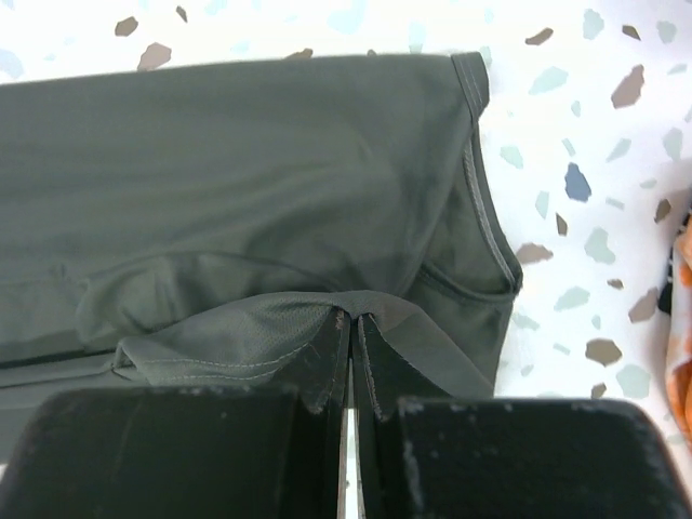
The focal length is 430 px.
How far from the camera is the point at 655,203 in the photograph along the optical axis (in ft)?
0.749

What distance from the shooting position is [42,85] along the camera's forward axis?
23.1 centimetres

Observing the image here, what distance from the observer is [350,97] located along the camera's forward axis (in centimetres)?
22.5

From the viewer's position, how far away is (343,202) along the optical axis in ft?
0.776

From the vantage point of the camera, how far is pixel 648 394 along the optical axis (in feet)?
0.820

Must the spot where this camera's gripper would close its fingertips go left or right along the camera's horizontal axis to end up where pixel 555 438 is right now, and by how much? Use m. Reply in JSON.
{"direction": "right", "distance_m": 0.016}

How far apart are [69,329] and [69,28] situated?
16.9cm

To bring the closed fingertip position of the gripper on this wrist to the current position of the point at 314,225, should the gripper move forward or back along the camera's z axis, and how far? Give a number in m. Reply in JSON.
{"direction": "forward", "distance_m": 0.091}

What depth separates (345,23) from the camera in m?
0.218

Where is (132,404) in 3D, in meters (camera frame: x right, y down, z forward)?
(-0.018, 0.011, 0.033)

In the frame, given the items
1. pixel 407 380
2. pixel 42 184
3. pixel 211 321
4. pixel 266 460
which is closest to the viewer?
pixel 266 460

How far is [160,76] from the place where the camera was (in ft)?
0.747

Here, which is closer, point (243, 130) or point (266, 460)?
point (266, 460)

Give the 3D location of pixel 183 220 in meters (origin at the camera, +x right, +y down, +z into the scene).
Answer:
(-0.098, -0.026, 0.243)

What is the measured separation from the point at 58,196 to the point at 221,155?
10.0 cm

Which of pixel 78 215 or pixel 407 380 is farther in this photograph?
pixel 78 215

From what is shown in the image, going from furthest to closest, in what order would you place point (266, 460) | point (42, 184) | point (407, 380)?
point (42, 184) → point (407, 380) → point (266, 460)

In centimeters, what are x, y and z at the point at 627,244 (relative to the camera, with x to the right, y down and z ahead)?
(15.1, -1.2, 23.3)

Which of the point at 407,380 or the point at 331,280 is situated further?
the point at 331,280

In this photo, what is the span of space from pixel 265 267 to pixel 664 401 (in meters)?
0.249

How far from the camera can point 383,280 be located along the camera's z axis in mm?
240

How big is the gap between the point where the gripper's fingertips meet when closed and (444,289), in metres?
0.107

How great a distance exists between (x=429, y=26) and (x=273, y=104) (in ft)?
0.298

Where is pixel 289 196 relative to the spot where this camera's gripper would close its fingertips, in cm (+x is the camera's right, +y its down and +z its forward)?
(-3.5, -5.7, 8.8)

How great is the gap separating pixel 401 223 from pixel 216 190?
0.346 ft

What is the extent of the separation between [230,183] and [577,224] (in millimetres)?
194

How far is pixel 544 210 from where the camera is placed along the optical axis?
23.2 centimetres
